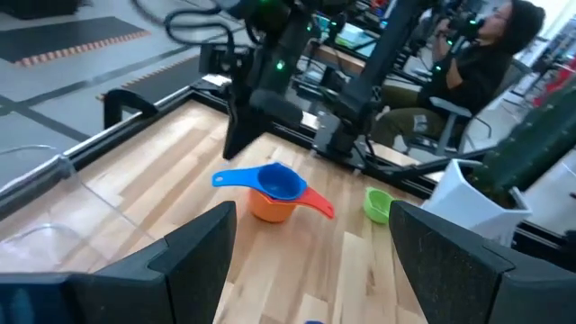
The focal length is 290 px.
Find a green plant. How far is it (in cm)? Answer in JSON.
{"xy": [541, 139], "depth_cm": 41.9}
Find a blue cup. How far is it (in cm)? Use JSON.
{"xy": [271, 178], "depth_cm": 46.5}
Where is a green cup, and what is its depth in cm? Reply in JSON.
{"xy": [379, 201], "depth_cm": 57.2}
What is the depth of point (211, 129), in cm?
61.4
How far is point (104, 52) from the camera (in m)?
2.54
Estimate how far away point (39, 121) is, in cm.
165.0
